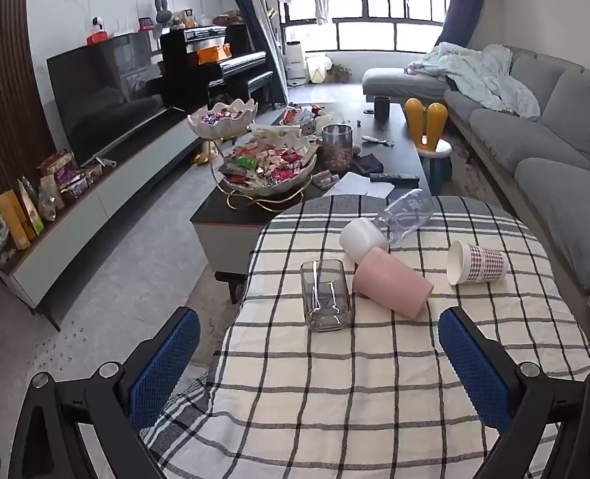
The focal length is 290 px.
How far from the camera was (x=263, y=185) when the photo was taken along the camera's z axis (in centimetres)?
73.5

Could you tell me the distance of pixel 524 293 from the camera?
0.37 metres

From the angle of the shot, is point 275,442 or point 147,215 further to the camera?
point 147,215

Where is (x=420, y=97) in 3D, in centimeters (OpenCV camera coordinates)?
(107.5, -123.0, 211.6)

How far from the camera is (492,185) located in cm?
143.0

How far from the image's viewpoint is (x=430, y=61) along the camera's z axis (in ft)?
7.45

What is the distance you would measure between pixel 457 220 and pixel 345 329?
0.35 m

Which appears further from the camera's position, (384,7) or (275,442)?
(384,7)

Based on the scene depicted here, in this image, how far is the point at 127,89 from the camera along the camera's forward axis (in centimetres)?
163.5

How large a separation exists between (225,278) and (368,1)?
4.57 m

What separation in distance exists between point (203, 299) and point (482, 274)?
987 mm

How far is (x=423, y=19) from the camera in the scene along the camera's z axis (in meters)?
3.21

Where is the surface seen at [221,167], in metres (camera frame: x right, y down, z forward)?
(-0.213, -0.201, 0.786)

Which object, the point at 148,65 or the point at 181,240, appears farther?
the point at 148,65

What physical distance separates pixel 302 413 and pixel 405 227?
35.8cm

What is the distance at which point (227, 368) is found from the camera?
0.37 meters

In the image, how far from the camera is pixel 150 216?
1.63 meters

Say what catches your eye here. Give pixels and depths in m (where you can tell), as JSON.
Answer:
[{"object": "pink cup", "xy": [392, 288], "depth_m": 0.373}, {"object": "white cup", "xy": [362, 239], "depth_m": 0.457}, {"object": "clear plastic cup", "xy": [409, 213]}, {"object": "checked tablecloth", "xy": [345, 401], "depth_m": 0.313}, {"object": "clear glass", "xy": [326, 302]}, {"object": "patterned paper cup", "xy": [477, 263], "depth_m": 0.379}]
